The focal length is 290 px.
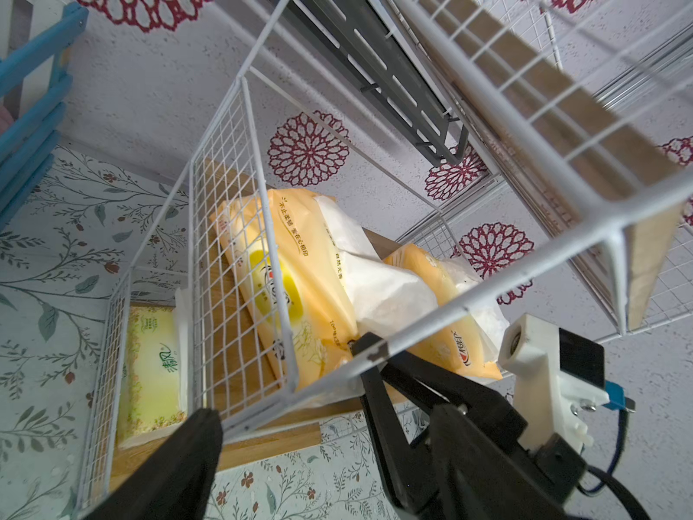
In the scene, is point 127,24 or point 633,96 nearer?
point 127,24

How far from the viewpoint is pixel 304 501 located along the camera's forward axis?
0.402m

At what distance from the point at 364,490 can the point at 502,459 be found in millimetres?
522

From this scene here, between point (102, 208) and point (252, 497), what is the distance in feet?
1.375

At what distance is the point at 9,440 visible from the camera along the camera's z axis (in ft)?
0.790

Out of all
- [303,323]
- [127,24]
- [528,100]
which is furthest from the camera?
[127,24]

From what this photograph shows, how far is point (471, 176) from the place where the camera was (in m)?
0.801

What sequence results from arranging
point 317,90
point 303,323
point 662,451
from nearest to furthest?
point 303,323 < point 317,90 < point 662,451

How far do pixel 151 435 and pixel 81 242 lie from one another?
247mm

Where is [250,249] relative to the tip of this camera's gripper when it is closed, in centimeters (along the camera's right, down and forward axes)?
(-5.3, -5.5, 7.5)

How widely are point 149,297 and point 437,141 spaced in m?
0.491

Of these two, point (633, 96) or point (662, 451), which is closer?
point (662, 451)

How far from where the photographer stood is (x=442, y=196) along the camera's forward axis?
0.836 metres

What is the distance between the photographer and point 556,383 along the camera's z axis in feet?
0.601

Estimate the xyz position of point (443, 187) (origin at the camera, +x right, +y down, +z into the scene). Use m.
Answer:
(0.262, -0.185, 0.804)

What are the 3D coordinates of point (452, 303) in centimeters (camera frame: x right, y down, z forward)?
(2.4, 0.9, 6.9)

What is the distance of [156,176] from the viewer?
0.491m

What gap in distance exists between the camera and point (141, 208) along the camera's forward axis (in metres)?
0.439

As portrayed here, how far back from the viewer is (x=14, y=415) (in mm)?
250

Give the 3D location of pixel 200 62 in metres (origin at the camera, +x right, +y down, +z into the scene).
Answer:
(-0.211, -0.267, 0.408)

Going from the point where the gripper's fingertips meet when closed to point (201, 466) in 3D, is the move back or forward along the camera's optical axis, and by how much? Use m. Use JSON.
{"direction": "back", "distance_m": 0.018}

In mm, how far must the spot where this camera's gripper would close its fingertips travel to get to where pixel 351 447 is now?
482

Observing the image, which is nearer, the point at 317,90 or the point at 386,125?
the point at 317,90

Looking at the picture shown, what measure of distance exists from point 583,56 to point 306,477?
2.865 ft

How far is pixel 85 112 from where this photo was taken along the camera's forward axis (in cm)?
41.5

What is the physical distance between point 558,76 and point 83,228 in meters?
0.497

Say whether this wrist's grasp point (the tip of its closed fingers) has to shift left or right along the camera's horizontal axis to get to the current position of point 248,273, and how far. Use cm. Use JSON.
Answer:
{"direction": "left", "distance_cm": 5.3}
